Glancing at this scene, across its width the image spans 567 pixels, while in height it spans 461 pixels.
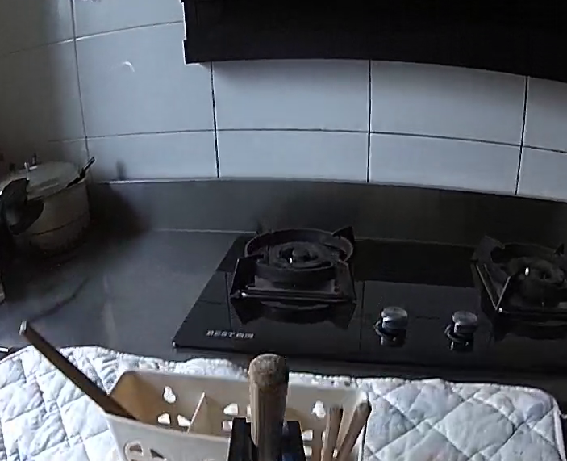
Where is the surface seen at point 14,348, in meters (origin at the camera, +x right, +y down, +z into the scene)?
(-0.434, 0.178, 0.702)

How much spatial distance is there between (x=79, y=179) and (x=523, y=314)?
93.8 centimetres

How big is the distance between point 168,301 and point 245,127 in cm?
43.6

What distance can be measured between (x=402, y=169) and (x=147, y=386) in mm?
801

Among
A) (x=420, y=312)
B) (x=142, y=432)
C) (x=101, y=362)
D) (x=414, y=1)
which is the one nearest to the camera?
(x=142, y=432)

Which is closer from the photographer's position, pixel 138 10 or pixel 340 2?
pixel 340 2

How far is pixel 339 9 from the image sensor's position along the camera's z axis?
887 mm

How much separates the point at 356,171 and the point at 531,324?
49.5 centimetres

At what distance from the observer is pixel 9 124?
1152 mm

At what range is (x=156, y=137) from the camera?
1111 millimetres

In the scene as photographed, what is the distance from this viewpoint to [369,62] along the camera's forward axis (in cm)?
97.6

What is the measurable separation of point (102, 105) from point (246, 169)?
381mm

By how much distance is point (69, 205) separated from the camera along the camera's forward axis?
1024mm

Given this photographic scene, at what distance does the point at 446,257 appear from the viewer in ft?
3.21

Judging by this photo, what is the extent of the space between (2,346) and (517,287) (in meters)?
0.86

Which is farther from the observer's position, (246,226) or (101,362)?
(246,226)

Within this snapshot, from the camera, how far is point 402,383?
1.885 feet

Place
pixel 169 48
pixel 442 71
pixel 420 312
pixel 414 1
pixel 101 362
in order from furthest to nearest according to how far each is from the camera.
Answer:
pixel 169 48
pixel 442 71
pixel 414 1
pixel 420 312
pixel 101 362

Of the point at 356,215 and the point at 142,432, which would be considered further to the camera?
the point at 356,215

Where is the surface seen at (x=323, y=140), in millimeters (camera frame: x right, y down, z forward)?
(86, -195, 1053)

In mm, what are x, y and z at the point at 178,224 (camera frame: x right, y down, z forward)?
(-244, -18, 1146)

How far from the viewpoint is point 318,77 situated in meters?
1.01

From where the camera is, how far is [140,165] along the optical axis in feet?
3.75
